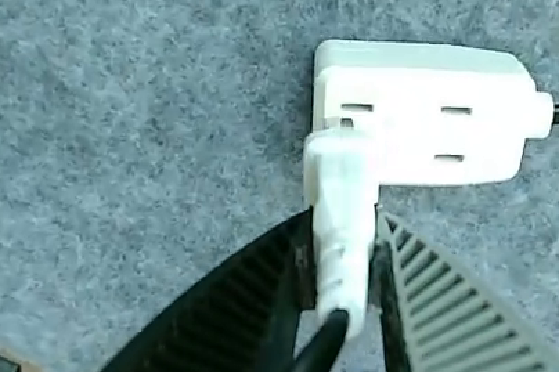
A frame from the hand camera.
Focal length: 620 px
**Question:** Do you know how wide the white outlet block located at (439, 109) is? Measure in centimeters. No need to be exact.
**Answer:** 3 centimeters

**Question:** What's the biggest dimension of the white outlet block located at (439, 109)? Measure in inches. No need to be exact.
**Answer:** 2 inches

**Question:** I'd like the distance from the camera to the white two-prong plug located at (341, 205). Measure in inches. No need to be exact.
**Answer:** 5 inches

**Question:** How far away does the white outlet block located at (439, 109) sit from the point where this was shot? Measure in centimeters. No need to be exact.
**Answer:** 14 centimeters

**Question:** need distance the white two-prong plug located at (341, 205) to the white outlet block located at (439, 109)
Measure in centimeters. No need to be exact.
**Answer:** 3 centimeters

